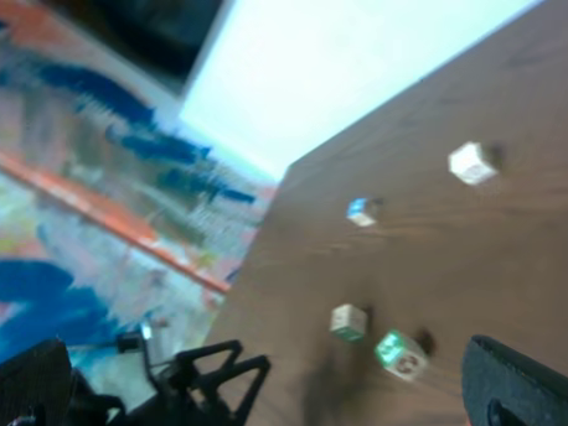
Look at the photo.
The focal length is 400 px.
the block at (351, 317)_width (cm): 4.0
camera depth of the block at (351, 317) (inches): 18.5
